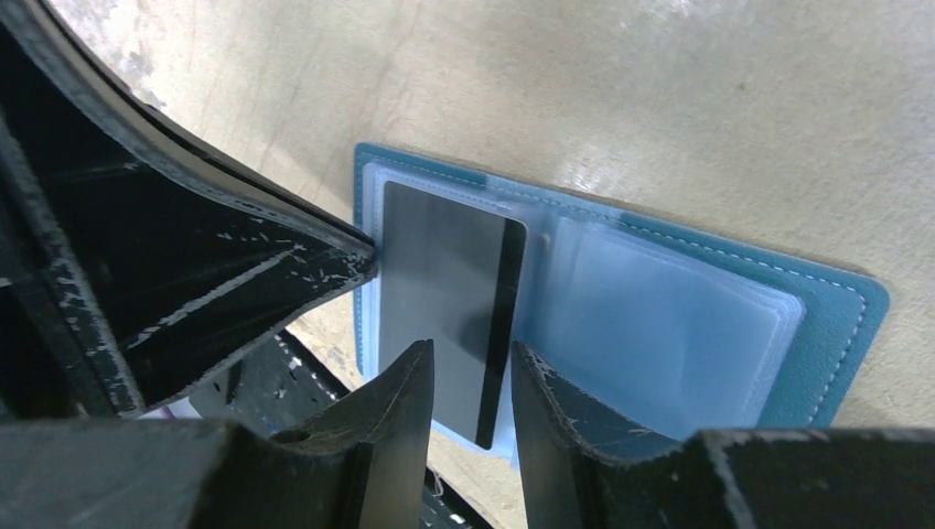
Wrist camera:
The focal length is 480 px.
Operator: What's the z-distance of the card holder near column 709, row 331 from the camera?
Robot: About 0.115 m
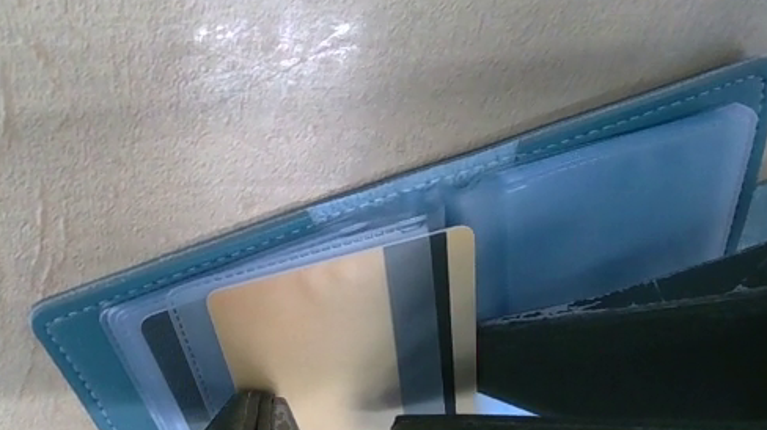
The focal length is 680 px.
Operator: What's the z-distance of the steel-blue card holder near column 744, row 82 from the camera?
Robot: About 0.140 m
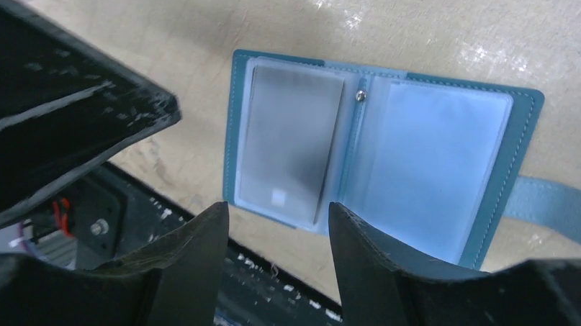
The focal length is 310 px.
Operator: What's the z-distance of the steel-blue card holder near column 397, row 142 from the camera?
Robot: About 0.158 m
